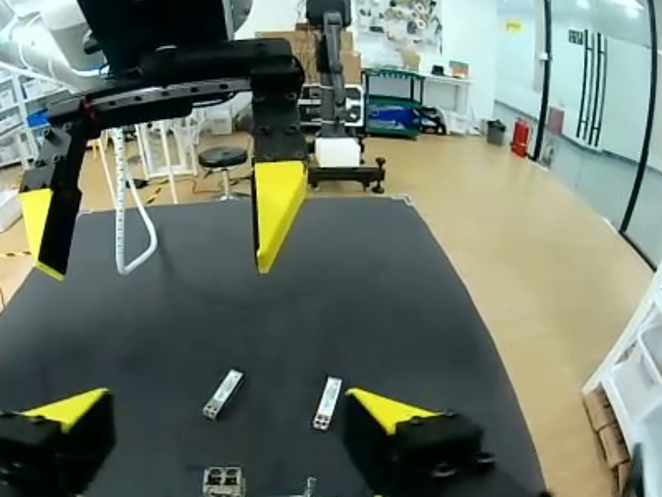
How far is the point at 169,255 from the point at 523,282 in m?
1.798

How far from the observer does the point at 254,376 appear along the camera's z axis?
327mm

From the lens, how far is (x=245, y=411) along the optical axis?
0.293 m

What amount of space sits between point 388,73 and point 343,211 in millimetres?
3358

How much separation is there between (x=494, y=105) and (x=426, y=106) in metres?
1.226

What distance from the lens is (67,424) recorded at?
59 millimetres

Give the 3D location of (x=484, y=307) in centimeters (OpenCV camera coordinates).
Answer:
(73.9, 25.7, 153.0)

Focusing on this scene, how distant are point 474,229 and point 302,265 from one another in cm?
188.8

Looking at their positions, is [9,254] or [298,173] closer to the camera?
[298,173]

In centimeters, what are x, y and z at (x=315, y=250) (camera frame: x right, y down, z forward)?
(-2.3, 0.4, 51.6)

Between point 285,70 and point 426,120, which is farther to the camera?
point 426,120

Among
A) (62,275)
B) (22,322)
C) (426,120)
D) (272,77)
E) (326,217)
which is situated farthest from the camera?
(426,120)

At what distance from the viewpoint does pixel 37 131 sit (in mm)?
3025

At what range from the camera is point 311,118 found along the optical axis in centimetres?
300.4

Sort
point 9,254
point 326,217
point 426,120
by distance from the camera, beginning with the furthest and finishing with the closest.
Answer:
point 426,120
point 9,254
point 326,217

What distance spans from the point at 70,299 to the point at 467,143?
4041 mm

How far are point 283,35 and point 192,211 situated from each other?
313.0 centimetres

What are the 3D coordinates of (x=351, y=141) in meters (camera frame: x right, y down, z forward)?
(0.161, -0.707, 2.266)

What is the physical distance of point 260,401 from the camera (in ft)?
0.997

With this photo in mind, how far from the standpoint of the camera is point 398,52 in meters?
3.573

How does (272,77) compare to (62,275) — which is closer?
(62,275)

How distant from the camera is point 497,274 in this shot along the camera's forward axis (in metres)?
1.744

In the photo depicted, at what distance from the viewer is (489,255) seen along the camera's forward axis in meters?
1.877
